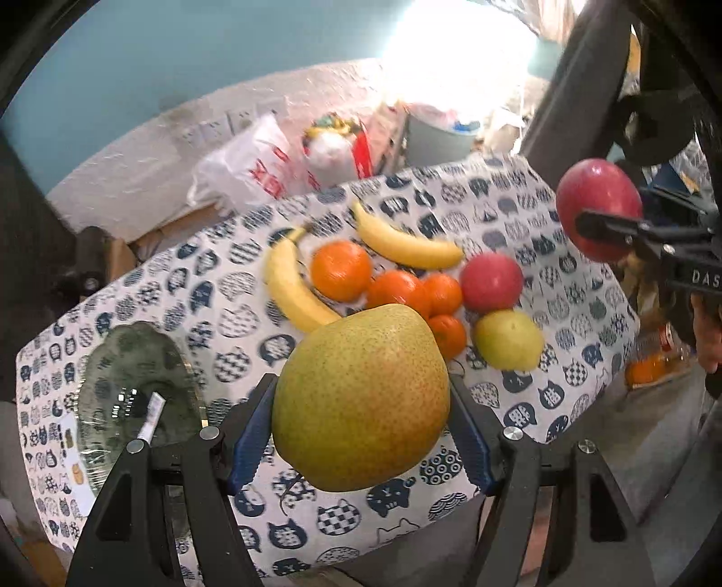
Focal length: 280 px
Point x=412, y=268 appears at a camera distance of 33.2 centimetres.
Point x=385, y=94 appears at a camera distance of 66.7 centimetres.
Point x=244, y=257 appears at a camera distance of 31.2 centimetres.
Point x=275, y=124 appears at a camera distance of 64.6 centimetres.
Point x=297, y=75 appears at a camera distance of 54.9 centimetres.
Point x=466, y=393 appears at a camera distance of 9.4 centimetres.
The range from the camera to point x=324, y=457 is 7.6 centimetres.
